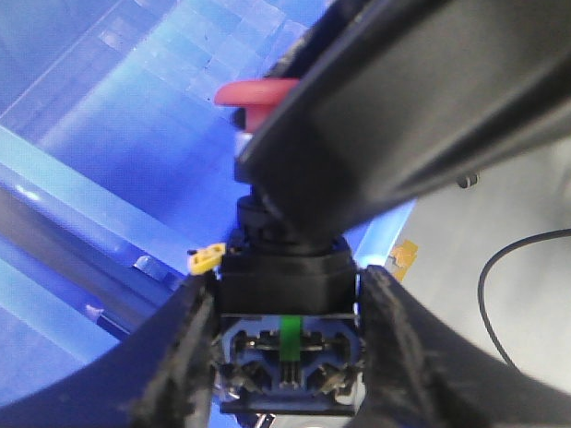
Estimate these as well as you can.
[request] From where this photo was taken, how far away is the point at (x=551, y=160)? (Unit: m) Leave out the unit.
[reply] 1.320
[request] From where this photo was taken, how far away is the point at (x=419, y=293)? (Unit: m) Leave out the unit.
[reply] 1.169
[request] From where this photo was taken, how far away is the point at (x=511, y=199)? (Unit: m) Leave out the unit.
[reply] 1.271
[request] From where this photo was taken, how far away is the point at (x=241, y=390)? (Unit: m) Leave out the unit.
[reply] 0.117
